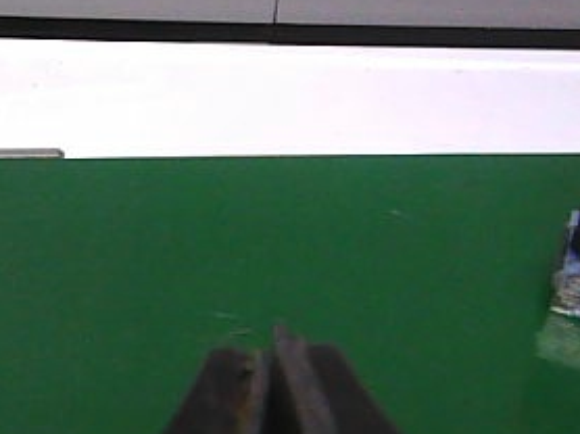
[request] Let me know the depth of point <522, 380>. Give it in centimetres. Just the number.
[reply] 33
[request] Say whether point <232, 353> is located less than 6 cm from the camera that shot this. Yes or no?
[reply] no
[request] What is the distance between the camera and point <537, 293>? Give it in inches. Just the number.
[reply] 14
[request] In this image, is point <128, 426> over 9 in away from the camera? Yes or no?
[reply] yes
